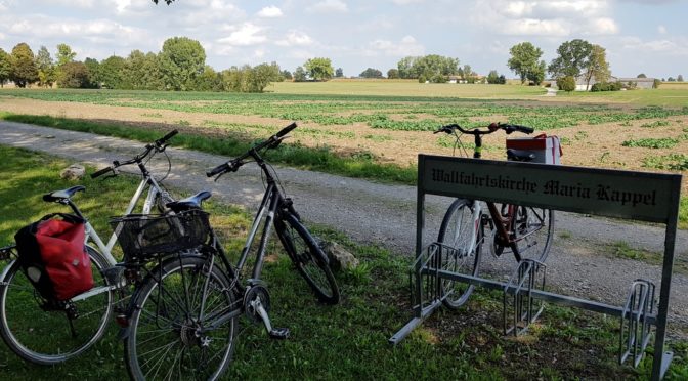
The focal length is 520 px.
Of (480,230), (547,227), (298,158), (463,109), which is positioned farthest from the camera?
(463,109)

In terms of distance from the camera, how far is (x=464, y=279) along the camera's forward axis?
13.1ft

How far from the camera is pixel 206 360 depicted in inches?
133

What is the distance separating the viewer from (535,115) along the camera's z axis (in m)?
35.6

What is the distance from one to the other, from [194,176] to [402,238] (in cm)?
544

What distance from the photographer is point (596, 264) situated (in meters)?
5.44

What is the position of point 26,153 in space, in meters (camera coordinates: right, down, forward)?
(-7.79, -0.92, 12.84)

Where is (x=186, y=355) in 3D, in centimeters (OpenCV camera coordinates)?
(-105, 110, 349)

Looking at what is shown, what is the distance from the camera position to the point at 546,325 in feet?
13.4

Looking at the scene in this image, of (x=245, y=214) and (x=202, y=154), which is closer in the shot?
(x=245, y=214)

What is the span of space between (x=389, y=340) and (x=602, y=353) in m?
1.48

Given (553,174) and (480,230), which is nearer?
(553,174)

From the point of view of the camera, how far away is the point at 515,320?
144 inches

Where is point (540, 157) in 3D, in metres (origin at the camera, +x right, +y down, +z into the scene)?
(1.67, -0.28, 4.46)

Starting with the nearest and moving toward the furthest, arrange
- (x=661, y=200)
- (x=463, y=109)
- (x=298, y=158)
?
(x=661, y=200) < (x=298, y=158) < (x=463, y=109)

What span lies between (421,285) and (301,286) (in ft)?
4.14

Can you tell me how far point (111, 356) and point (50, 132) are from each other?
1621cm

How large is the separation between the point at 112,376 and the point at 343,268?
2.22 meters

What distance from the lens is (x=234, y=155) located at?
12984 mm

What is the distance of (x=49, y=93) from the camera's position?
229ft

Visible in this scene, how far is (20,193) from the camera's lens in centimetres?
875

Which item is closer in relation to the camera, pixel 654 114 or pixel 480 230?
pixel 480 230

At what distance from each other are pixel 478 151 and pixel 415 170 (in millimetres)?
6147
